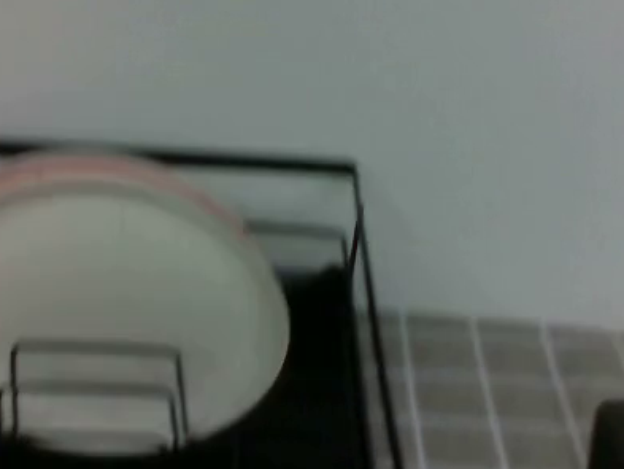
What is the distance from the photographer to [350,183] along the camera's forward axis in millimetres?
586

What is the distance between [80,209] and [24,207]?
25mm

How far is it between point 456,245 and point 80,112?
24.8 cm

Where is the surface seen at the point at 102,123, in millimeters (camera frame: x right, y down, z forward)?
(-121, -64, 550)

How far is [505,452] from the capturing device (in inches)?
22.58

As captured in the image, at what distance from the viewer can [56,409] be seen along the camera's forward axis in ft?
1.593

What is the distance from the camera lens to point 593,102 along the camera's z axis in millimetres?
543

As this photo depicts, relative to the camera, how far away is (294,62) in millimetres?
523

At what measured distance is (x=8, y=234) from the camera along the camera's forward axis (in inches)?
17.48

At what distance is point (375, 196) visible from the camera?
0.589m

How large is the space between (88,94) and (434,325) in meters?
0.273

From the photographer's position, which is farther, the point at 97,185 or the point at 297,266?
the point at 297,266

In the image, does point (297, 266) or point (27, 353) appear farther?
point (297, 266)

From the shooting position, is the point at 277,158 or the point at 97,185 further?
the point at 277,158

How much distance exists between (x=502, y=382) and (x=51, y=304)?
294mm

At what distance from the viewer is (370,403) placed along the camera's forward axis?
567 mm

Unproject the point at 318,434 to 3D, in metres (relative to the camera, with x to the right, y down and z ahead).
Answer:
(0.003, 0.111, 0.539)

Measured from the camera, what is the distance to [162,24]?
0.506 m

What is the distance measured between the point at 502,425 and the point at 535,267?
0.106 meters

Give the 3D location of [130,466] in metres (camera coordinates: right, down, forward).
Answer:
(-0.095, 0.122, 0.508)

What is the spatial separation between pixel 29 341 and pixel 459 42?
0.890 feet
